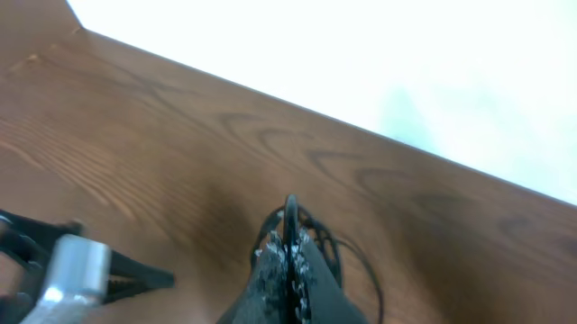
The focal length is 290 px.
Between the spot at (x=151, y=121) and the spot at (x=507, y=42), the one that lies farther from the camera is the spot at (x=151, y=121).
The distance from the camera to the spot at (x=523, y=112) comes out to 40.8 cm.
Relative to the camera, the spot at (x=500, y=190) sits at a depth of 50.0 cm.
Going straight from the spot at (x=500, y=190) to the spot at (x=364, y=130) covers 25.4 cm.
Checking the spot at (x=233, y=282) against the spot at (x=364, y=130), the farther from the camera turns out to be the spot at (x=364, y=130).
The distance from the camera to the spot at (x=529, y=19) comes out to 32.6 cm.
